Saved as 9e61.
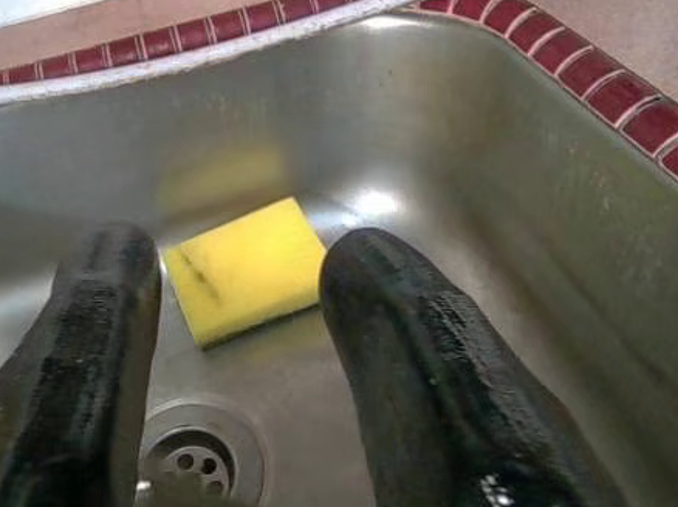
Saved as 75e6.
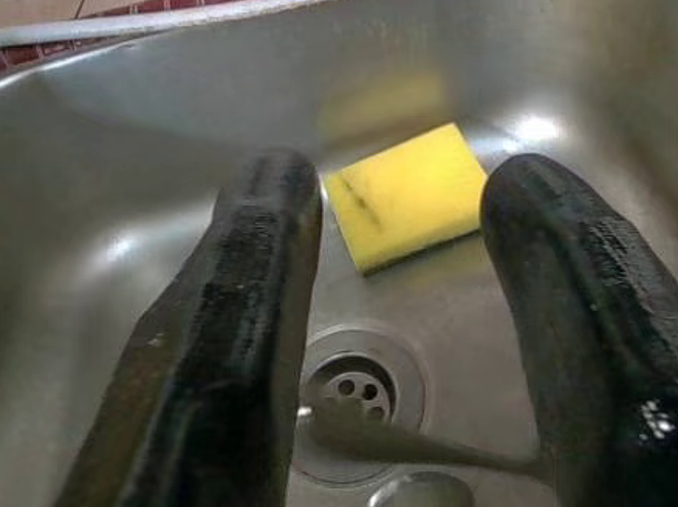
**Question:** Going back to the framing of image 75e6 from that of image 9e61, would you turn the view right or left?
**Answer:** left

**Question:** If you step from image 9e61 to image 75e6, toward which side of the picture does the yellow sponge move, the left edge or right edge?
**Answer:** right edge

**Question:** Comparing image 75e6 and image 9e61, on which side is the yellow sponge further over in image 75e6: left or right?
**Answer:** right

